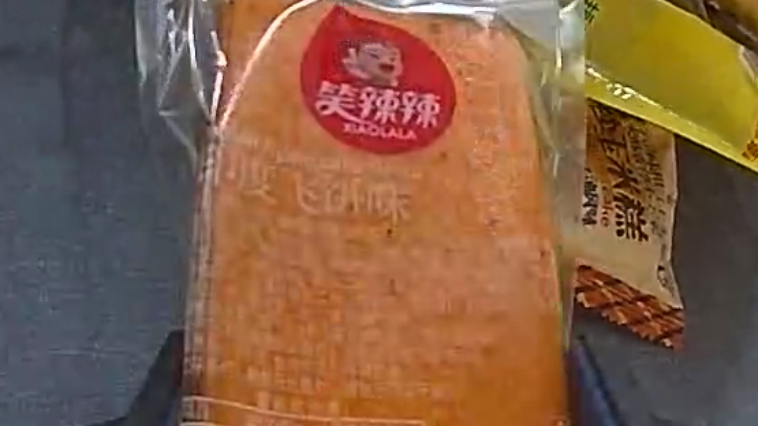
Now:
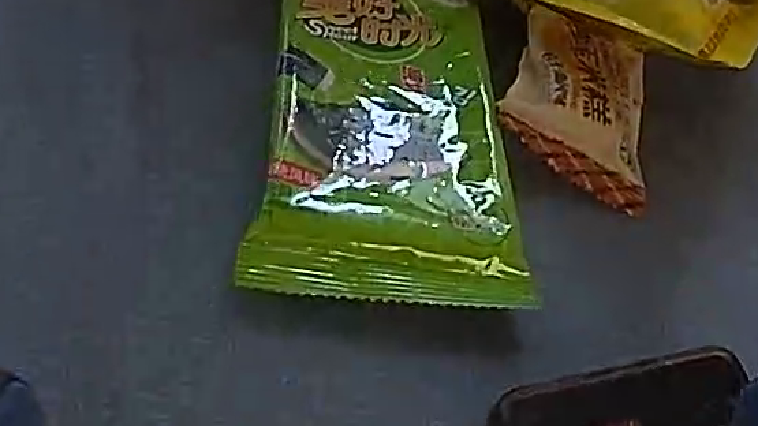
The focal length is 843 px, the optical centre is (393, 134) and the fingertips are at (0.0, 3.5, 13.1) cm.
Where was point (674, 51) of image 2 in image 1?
[722, 150]
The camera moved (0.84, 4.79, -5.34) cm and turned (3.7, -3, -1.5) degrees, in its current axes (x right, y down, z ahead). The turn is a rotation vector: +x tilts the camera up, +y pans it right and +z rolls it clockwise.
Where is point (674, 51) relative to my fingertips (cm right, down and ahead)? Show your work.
Same point in image 1: (722, 150)
Lens distortion: large, but it mostly cancels out here
Without the rotation = (722, 150) rotated by (-3.7, 3, 1.5) degrees = (774, 215)
Parallax in y = 215 - 51 = 164 px
Pixels from centre = 215 - 134 = 81 px
Depth = (focal length * move down - pixels from centre * move ahead) / parallax = (843 * 4.79 - 81 * (-5.34)) / 164 = (4037.97 - (-432.54)) / 164 = 4470.51 / 164 = 27.3 cm
Right of the camera ~ 9.5 cm
Down from the camera ~ -2.8 cm
Offset = (right, down, depth) - fingertips = (9.5, -2.8, 27.3) - (0.0, 3.5, 13.1) = (9.5, -6.3, 14.2) cm
Between the fingers? no
